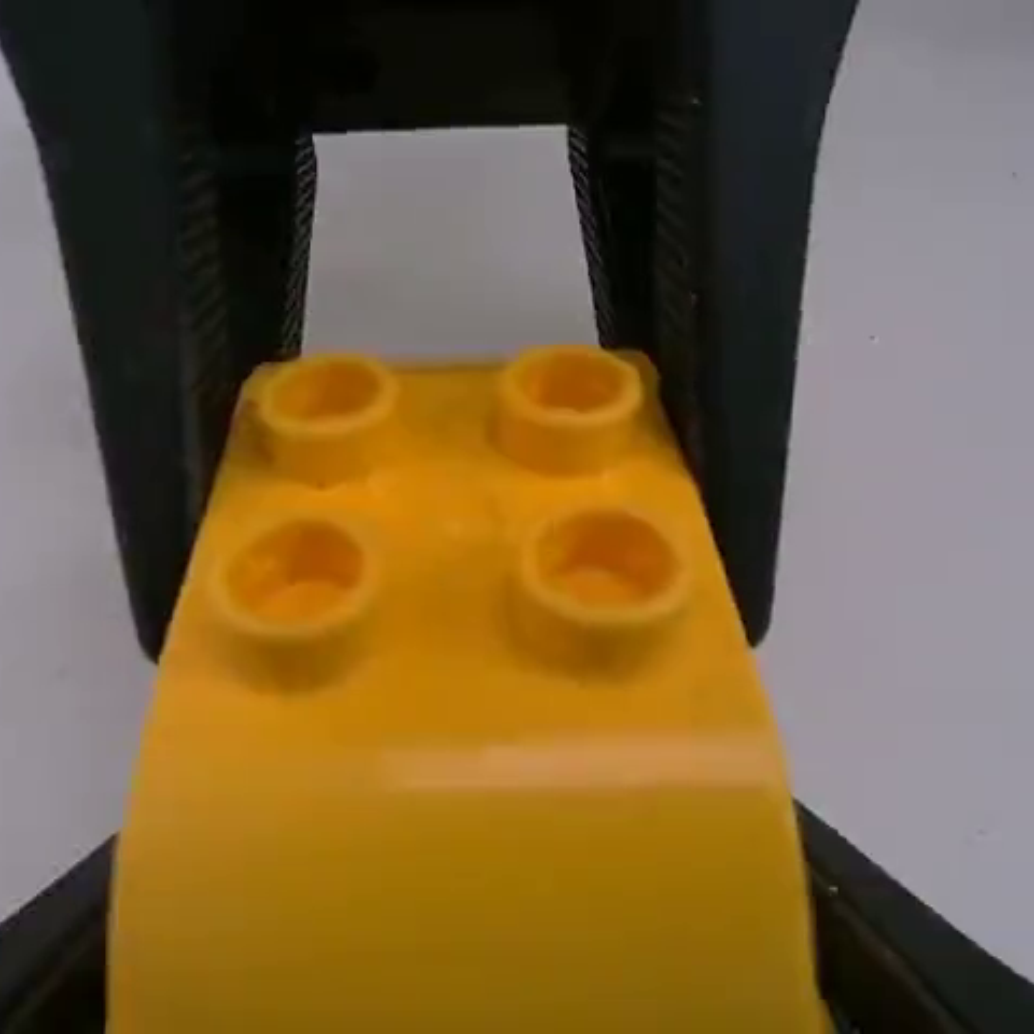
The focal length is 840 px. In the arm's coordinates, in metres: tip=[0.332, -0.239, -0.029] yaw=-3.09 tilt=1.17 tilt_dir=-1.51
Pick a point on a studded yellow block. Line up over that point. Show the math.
Studded yellow block: at (455, 864)
Going straight down, the gripper lands at: (473, 830)
Gap right in the picture ≈ 0.000 m
Gap up in the picture ≈ -0.020 m
Picture right, in the arm's axes = (cos(yaw), sin(yaw)) = (cos(-3.09), sin(-3.09)) = (-0.999, -0.052)
Picture up, in the arm's axes = (-sin(yaw), cos(yaw)) = (0.052, -0.999)
Move = gap right · picture right + gap up · picture up = 0.000 · (-0.999, -0.052) + (-0.020) · (0.052, -0.999) = (-0.001, 0.020) m
New position = tip + move = (0.332, -0.239) + (-0.001, 0.020) = (0.331, -0.219) m
Length of the move = √((-0.001)² + 0.020²) = 0.02002 m
Already lined up (within 0.02 m)? 0.02002 ≥ 0.02, so no
